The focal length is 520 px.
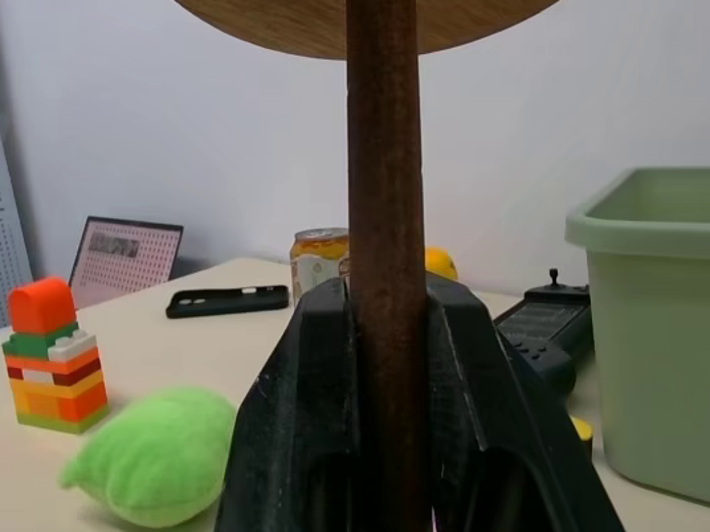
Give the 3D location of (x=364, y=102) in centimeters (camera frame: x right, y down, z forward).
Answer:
(0.2, -2.8, 8.7)

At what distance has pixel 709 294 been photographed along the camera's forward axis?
10.07 inches

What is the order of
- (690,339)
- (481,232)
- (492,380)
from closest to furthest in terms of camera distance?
(492,380) < (690,339) < (481,232)

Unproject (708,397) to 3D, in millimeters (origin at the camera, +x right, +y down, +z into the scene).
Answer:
(176, 66, 272)

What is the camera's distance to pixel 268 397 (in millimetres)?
64

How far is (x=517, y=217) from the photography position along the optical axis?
0.651 meters

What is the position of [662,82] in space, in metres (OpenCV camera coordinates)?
(0.312, -0.186, 0.535)

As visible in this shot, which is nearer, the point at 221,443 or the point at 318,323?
the point at 318,323

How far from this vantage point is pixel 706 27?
506mm

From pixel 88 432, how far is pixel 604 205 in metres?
0.417

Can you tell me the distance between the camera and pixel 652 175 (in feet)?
1.696

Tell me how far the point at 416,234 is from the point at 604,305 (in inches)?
9.47

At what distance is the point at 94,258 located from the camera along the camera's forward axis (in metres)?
1.234

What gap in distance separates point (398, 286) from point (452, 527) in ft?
0.106

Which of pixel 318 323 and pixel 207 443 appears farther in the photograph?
pixel 207 443

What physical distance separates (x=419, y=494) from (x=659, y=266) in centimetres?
23.7

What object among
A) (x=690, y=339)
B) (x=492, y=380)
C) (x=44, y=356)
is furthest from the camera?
(x=44, y=356)

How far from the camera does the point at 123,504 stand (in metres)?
0.261

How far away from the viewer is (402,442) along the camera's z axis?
0.245 ft

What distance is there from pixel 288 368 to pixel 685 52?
1.985 ft

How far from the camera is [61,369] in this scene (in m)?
0.385

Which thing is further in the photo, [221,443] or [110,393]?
[110,393]
